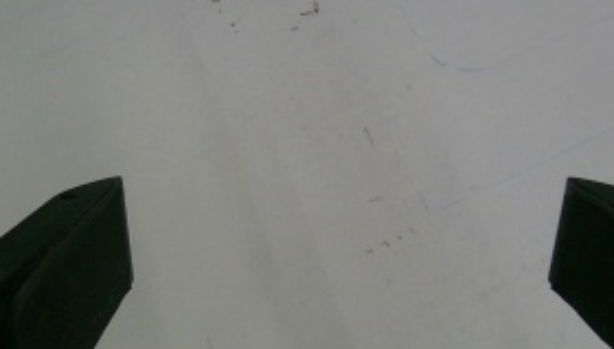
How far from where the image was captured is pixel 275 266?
0.28 metres

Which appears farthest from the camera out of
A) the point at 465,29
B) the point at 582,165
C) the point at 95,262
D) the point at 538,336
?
the point at 465,29

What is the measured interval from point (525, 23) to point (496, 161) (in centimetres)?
10.7

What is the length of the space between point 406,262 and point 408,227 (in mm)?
21

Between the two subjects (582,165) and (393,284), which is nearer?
(393,284)

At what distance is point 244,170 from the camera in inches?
11.41

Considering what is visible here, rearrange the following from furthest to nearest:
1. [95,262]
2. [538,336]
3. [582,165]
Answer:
1. [582,165]
2. [538,336]
3. [95,262]

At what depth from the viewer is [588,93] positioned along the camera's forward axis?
32.2cm

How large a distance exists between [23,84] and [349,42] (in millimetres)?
211

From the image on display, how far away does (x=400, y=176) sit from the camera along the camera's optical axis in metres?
0.30

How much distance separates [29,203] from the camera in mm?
275

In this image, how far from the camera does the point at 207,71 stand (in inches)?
12.03

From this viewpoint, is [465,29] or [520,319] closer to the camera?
[520,319]

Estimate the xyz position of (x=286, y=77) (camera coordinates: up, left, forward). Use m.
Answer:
(0.062, 0.014, 0.308)

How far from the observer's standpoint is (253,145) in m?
0.29

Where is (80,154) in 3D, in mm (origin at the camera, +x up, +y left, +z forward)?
(12, 138, 285)

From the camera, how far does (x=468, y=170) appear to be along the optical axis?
0.986 feet

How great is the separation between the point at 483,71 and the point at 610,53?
0.09 meters

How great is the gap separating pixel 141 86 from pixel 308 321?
177mm

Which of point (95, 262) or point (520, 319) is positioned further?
point (520, 319)

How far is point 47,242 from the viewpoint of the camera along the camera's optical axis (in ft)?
0.23

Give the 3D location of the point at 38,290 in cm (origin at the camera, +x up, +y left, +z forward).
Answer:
(-1.6, 3.7, 6.4)

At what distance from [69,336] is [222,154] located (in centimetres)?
22.3
